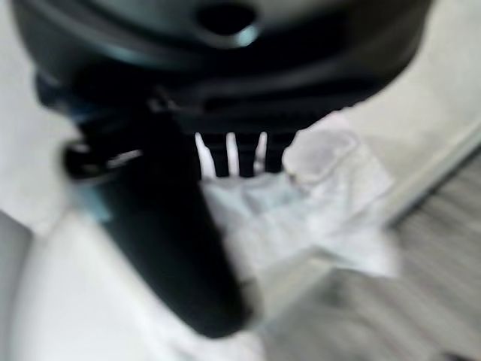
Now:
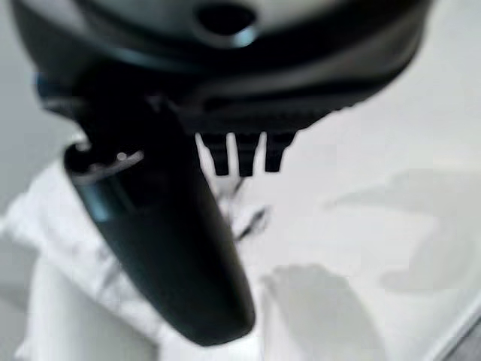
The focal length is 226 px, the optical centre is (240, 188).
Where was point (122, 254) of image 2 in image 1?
on the gripper
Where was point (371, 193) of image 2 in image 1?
hidden
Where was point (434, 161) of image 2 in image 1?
hidden
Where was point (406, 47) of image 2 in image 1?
on the gripper
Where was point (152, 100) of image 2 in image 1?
on the gripper
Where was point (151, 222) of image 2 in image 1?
on the gripper
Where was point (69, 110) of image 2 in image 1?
on the gripper
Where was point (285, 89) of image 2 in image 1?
on the gripper
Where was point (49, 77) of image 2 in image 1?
on the gripper
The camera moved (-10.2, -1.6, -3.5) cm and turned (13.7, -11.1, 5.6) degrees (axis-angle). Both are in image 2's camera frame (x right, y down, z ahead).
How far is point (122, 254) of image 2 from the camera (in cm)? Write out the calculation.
Same point in image 1: it moves with the camera, so can't triangulate
Depth by eye ≈ 6.4 cm
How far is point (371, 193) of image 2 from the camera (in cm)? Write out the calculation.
Same point in image 1: hidden, so can't triangulate
Depth by eye ≈ 28.0 cm
